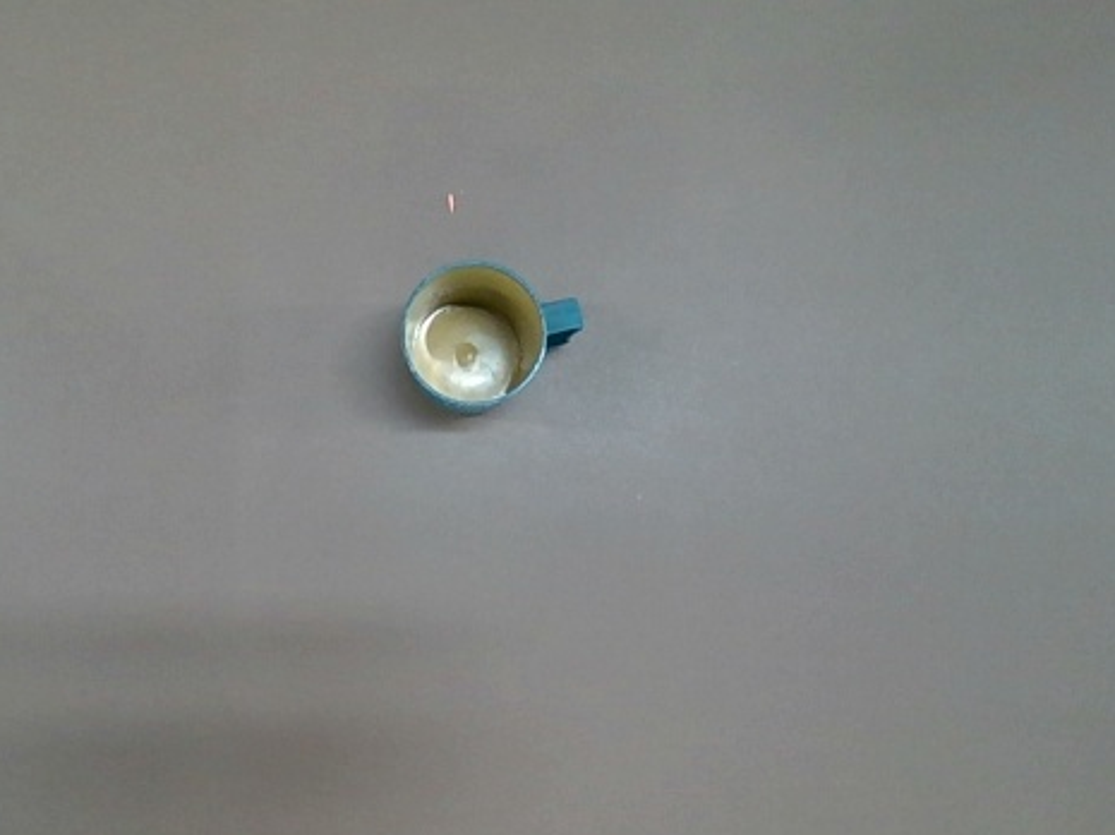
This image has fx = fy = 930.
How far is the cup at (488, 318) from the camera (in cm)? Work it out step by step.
Physical span ≈ 9.1 cm
Edges: (423, 387), (524, 281)
Apparent span = √((524 − 423)² + (387 − 281)²) = 146 px
Depth = focal length × physical span / apparent span = 930 × 9.1 / 146 = 58.0 cm
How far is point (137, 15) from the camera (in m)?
0.610
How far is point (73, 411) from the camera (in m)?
0.624
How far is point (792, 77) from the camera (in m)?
0.601
